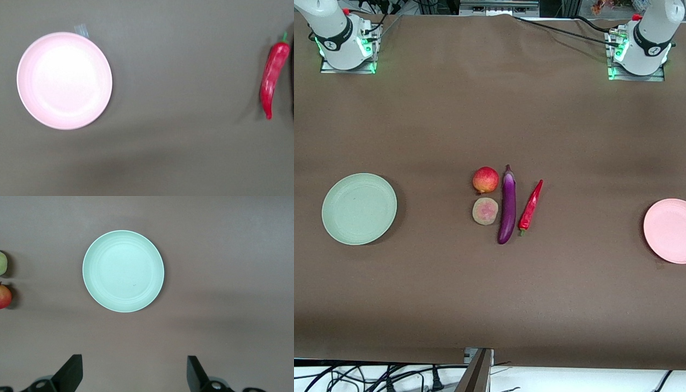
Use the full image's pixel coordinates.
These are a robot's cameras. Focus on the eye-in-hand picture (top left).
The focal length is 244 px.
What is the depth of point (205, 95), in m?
0.53
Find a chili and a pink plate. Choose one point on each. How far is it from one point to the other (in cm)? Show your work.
Chili: pixel (273, 82), depth ≈ 50.4 cm
Pink plate: pixel (64, 80), depth ≈ 51.5 cm
Difference across the image ≈ 43.8 cm
Depth difference = 51.5 − 50.4 = 1.1 cm
Total distance = √(difference across the image² + depth difference²) = √(43.8² + 1.1²) = 43.8 cm
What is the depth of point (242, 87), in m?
0.52
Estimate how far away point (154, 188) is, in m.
0.56
